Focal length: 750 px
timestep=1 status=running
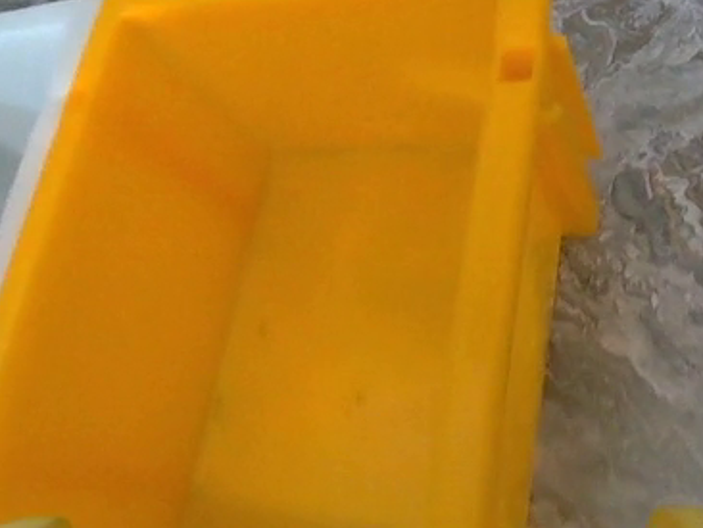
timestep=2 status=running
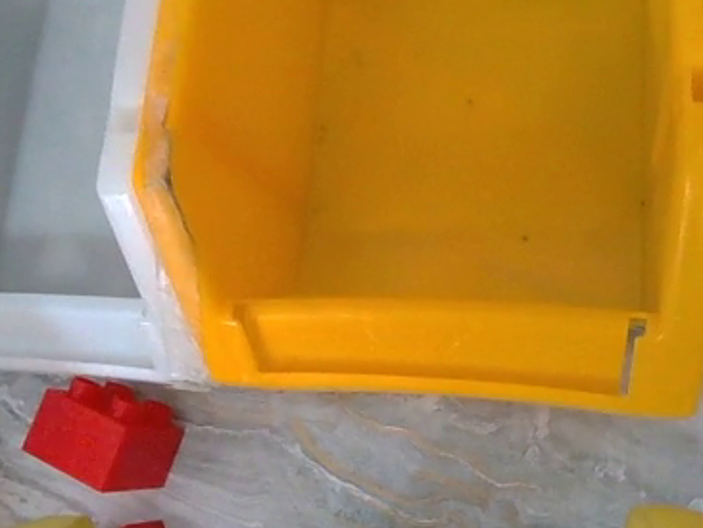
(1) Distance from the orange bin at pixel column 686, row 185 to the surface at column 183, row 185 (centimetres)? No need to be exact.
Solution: ~10 centimetres
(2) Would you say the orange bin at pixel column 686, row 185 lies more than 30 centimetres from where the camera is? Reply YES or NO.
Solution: NO
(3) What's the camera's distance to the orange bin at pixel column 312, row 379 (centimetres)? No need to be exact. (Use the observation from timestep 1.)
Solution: ~22 centimetres
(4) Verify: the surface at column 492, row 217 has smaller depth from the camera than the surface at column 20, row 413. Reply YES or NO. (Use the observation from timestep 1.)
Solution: YES
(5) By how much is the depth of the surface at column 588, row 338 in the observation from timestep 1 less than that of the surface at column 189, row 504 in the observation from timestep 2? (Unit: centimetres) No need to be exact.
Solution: 4 centimetres
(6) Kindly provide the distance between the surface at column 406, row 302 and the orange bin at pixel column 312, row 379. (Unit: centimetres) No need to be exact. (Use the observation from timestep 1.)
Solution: ~4 centimetres
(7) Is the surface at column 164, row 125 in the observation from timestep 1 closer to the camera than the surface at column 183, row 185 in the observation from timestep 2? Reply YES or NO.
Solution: NO
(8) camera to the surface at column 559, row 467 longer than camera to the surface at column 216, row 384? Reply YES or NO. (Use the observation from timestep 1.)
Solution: NO
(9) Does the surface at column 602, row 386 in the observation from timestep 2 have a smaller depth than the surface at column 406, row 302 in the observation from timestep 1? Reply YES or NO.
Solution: YES
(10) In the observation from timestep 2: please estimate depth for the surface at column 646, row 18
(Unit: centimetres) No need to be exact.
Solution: ~21 centimetres
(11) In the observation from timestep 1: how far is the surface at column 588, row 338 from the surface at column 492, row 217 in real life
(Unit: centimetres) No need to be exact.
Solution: ~8 centimetres
